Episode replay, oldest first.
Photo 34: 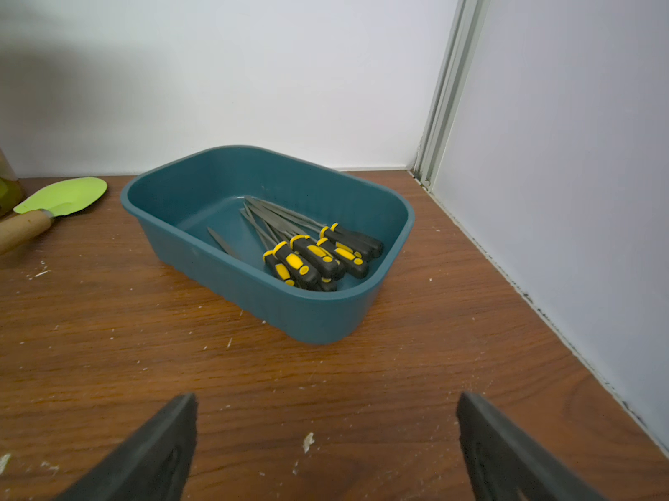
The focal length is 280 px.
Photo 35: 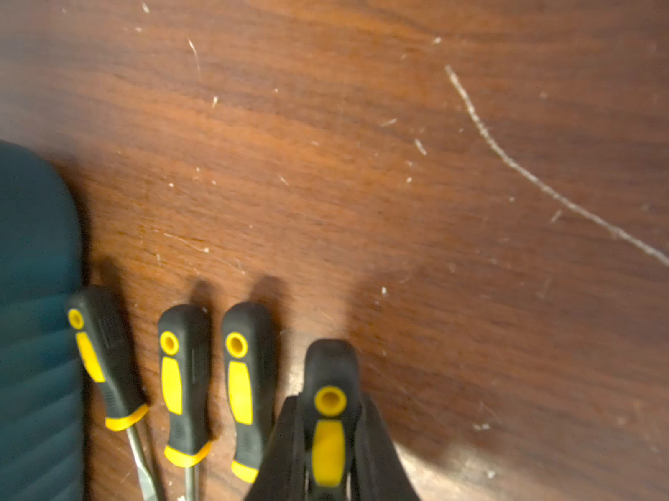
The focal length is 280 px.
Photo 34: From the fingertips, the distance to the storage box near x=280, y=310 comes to 12.1 cm.
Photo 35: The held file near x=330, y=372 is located 3.3 cm from the end effector's fingertips.
